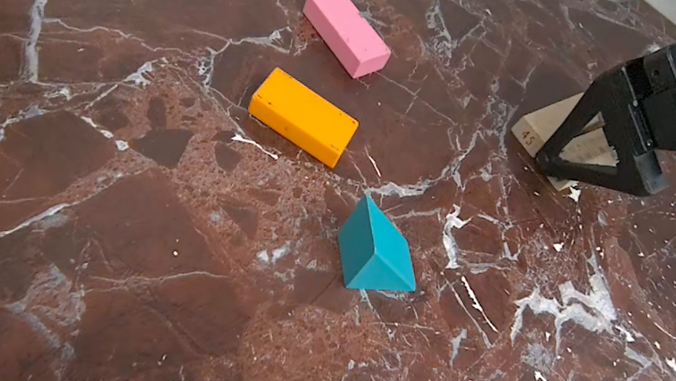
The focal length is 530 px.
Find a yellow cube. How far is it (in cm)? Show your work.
Location: (288, 108)
Endpoints: (259, 87), (346, 145)
Span in the image = √((346 − 259)² + (145 − 87)²) = 105 px
Physical span ≈ 5.7 cm
Distance = focal length × physical span ÷ span in the image = 530 × 5.7 ÷ 105 = 28.8 cm
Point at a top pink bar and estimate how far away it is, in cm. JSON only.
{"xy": [357, 45], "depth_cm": 34.2}
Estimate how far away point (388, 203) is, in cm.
30.4
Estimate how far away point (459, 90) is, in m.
0.38
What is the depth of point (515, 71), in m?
0.41
